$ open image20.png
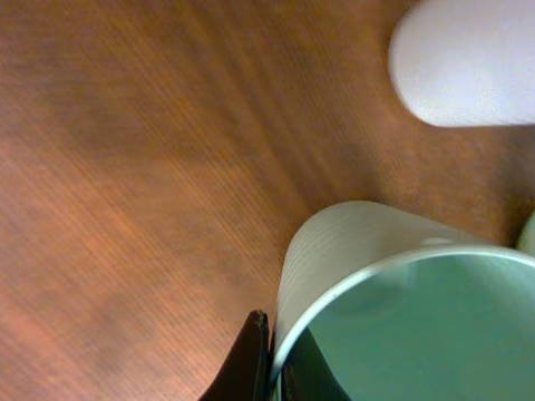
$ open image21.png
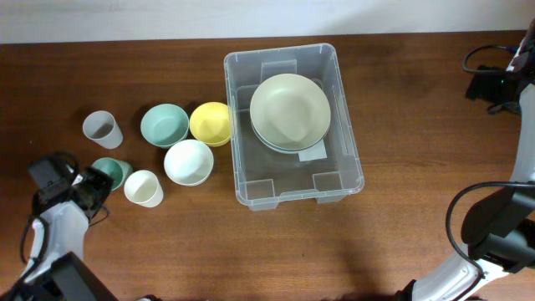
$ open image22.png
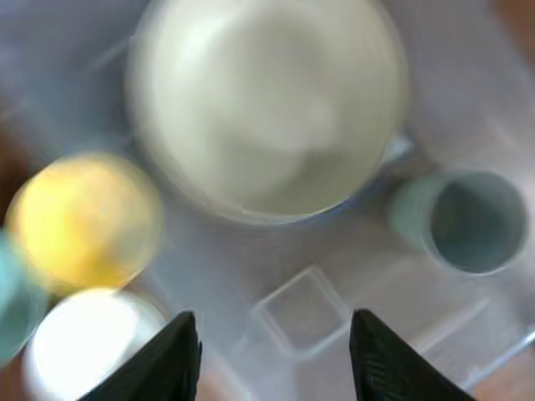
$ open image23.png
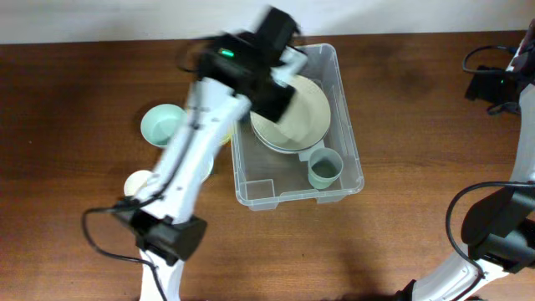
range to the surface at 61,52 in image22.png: 34.2 cm
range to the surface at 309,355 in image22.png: 36.4 cm
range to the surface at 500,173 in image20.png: 19.7 cm
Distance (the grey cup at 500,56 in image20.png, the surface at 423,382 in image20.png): 11.0 cm
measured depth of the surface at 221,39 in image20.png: 14.4 cm
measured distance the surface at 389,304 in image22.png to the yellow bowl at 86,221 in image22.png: 31.0 cm
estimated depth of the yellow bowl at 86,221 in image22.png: 35.3 cm
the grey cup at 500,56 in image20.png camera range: 10.5 cm
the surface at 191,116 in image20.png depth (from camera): 14.1 cm
